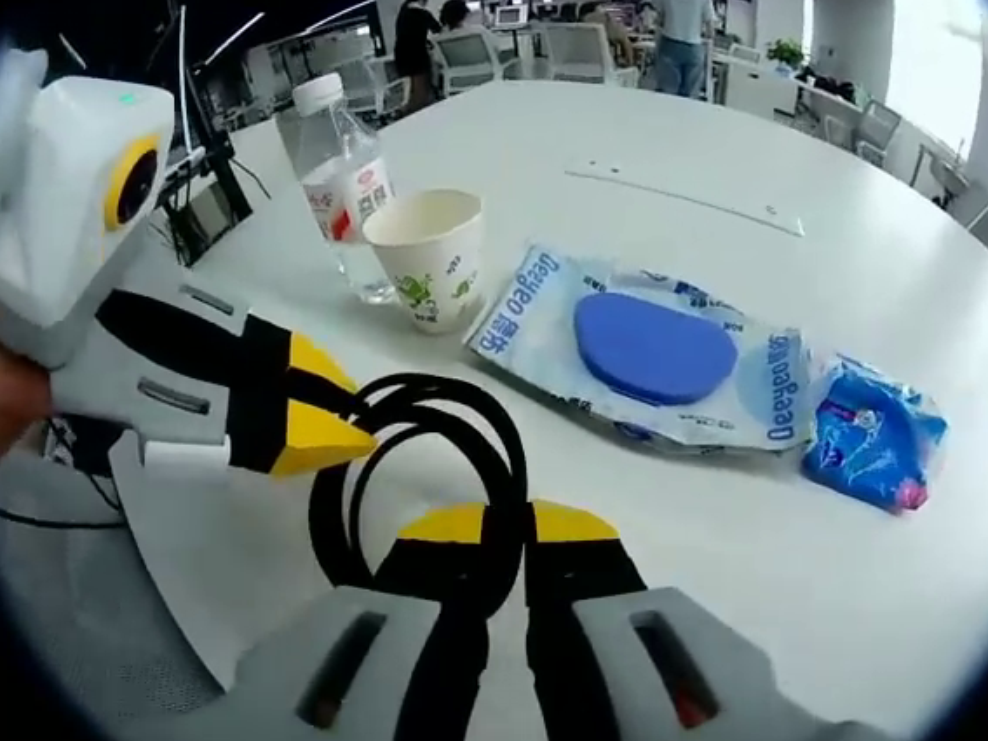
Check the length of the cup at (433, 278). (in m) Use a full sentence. The estimated length of the cup at (433, 278) is 0.094 m.
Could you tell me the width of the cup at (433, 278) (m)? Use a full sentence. The physical width of the cup at (433, 278) comes out to 0.058 m.
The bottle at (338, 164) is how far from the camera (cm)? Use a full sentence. From where the picture was taken, the bottle at (338, 164) is about 19.4 cm away.
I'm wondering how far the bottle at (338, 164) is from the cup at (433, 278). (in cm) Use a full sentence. The vector from the cup at (433, 278) to the bottle at (338, 164) has a length of 9.6 cm.
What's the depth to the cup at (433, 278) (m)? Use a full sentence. The cup at (433, 278) sits 0.211 m from the camera.
